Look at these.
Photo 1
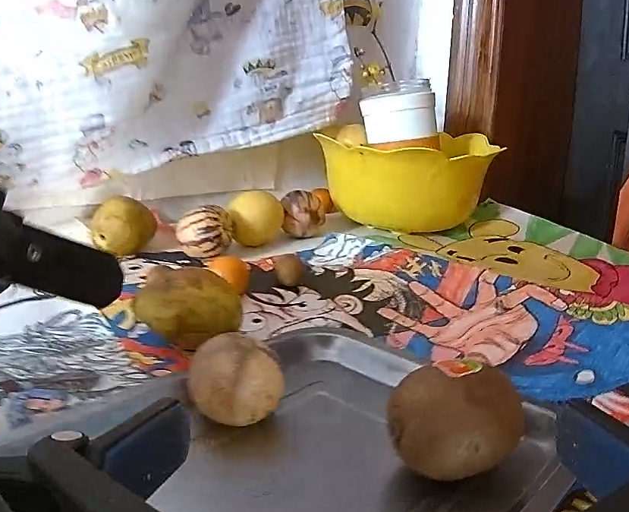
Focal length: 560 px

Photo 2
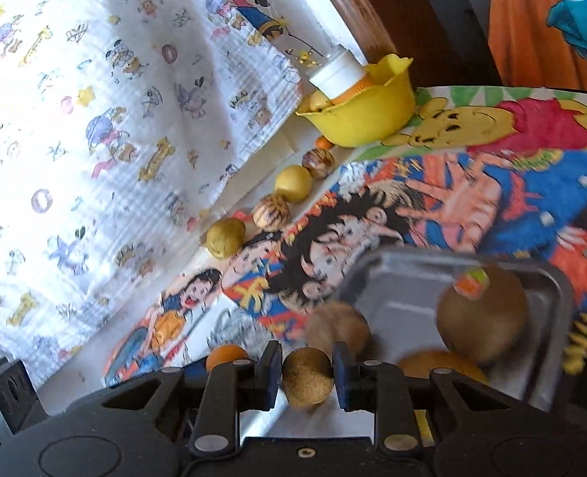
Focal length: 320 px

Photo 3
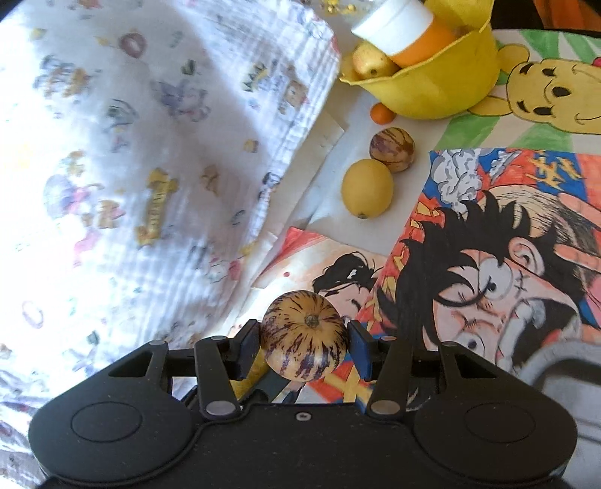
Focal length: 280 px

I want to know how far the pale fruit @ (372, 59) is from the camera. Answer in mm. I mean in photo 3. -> 259 millimeters or so.
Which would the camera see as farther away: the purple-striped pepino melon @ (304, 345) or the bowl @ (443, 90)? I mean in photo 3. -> The bowl.
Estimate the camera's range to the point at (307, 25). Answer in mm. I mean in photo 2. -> Roughly 560 millimeters from the viewpoint.
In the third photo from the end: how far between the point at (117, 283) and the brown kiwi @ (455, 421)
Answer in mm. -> That's roughly 144 millimeters.
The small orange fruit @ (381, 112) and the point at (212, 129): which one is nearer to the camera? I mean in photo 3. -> Looks like the point at (212, 129).
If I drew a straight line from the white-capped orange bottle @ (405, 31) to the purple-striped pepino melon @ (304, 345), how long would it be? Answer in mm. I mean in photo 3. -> It comes to 290 millimeters.
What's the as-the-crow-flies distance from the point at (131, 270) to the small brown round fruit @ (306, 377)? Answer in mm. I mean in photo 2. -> Best guess: 401 millimeters.
